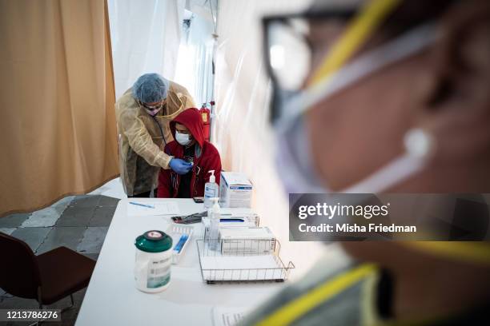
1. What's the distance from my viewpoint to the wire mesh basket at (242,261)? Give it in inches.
It's about 61.0 inches away.
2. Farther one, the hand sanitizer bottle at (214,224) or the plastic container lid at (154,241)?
That's the hand sanitizer bottle.
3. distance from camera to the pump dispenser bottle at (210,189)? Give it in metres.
Around 1.985 metres.
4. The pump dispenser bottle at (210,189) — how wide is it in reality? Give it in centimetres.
The pump dispenser bottle at (210,189): about 6.5 centimetres.
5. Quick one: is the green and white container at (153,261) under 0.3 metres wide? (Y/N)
Y
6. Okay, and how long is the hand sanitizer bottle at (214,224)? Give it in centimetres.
I make the hand sanitizer bottle at (214,224) about 19.5 centimetres.
